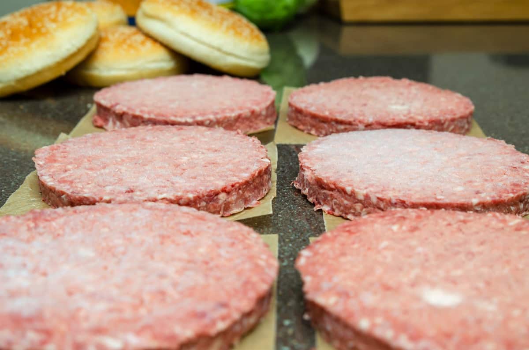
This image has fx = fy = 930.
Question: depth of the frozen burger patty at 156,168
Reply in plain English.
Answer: Close to 0.468 meters.

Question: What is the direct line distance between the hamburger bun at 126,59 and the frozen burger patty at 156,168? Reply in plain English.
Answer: Estimated: 0.189 meters.

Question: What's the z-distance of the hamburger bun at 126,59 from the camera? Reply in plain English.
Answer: Approximately 0.637 meters.

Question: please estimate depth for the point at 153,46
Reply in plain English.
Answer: The depth is 0.649 meters.

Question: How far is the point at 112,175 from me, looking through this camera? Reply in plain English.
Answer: It's roughly 0.459 meters from the lens.

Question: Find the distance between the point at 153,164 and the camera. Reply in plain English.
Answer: Maybe 0.473 meters.

